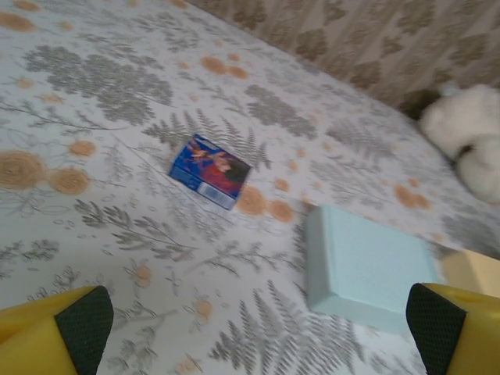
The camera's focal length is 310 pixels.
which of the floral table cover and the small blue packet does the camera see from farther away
The small blue packet.

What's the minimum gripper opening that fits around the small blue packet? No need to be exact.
3 inches.

